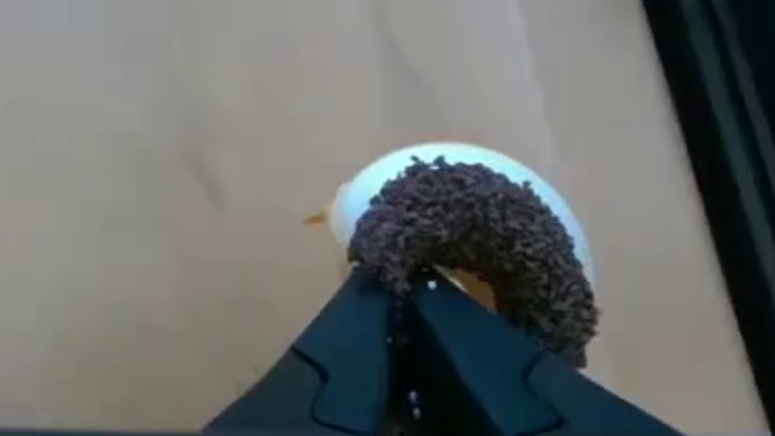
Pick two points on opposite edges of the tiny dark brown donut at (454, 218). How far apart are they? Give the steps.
True size ~ 3.6 cm
Edges: (372, 201), (589, 289)
Apparent size = sqrt((589 - 372)**2 + (289 - 201)**2) = 234 px
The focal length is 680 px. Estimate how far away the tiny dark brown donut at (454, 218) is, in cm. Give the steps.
Distance = focal length * true size / apparent size = 680 * 3.6 / 234 = 10.5 cm
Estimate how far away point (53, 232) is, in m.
0.143
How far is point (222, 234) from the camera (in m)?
0.154
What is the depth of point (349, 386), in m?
0.066
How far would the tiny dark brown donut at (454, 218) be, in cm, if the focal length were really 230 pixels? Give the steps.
Distance = focal length * true size / apparent size = 230 * 3.6 / 234 = 3.5 cm
